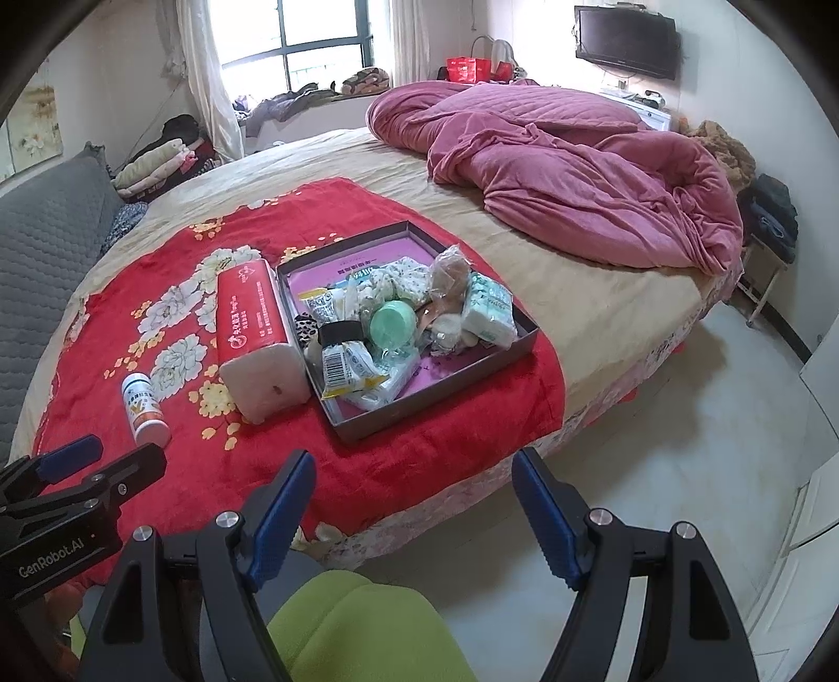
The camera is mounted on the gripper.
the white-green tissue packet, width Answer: 4.8 cm
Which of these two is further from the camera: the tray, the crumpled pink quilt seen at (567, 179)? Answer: The crumpled pink quilt
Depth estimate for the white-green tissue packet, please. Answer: 28.2 cm
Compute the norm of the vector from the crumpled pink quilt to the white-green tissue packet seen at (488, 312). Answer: 37.3 cm
